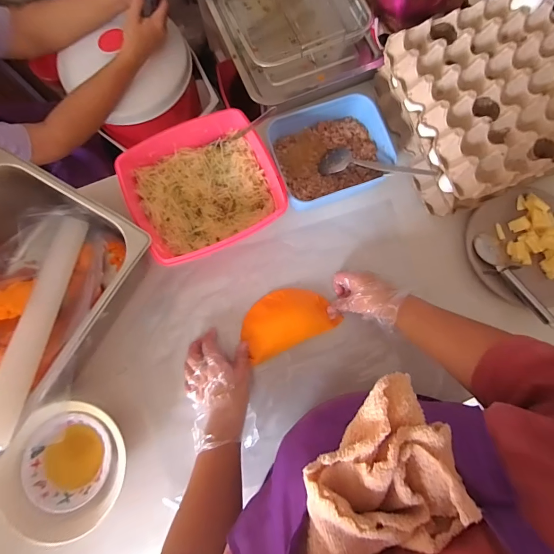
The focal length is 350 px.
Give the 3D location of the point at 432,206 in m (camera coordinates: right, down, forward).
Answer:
(0.280, -0.130, 0.614)

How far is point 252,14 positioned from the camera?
2.025 ft

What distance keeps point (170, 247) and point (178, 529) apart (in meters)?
0.361

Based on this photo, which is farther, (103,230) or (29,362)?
(103,230)

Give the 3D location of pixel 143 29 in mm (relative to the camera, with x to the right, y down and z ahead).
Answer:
(-238, -442, 591)

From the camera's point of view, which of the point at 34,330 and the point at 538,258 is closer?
the point at 34,330

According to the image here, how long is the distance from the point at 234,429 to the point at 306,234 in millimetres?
318

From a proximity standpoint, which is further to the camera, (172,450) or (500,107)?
(172,450)

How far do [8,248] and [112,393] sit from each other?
279 millimetres

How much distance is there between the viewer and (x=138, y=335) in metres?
0.588

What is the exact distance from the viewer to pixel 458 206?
571mm

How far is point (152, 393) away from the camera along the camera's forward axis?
57.3 cm

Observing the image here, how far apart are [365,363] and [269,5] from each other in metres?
0.670

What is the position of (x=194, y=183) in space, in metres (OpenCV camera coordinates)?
(-0.136, -0.157, 0.566)

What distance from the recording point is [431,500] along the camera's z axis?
0.213 m

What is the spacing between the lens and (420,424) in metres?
0.218

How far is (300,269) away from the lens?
60.3 cm

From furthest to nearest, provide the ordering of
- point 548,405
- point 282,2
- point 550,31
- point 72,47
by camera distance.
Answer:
point 72,47 → point 282,2 → point 550,31 → point 548,405

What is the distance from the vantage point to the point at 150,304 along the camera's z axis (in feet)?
1.940

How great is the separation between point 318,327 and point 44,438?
440 mm

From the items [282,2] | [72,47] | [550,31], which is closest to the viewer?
[550,31]

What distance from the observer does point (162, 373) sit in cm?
57.9

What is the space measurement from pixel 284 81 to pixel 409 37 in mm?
215
